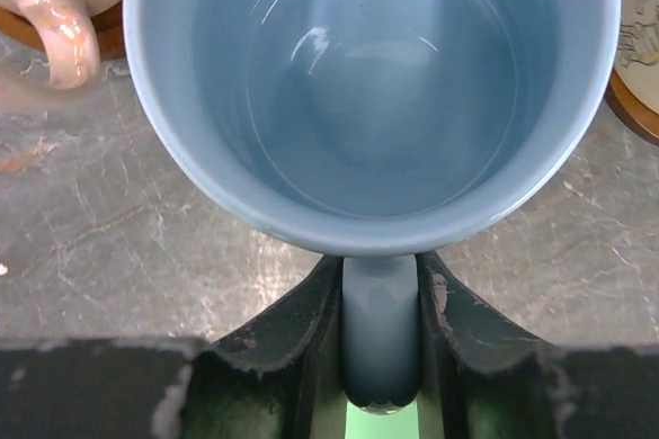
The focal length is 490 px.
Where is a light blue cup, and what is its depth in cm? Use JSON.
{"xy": [372, 52], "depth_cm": 15.7}
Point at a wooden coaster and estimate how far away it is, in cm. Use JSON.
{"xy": [14, 28], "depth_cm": 20.8}
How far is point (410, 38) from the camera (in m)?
0.155
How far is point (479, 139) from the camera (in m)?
0.147
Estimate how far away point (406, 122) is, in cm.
15.9
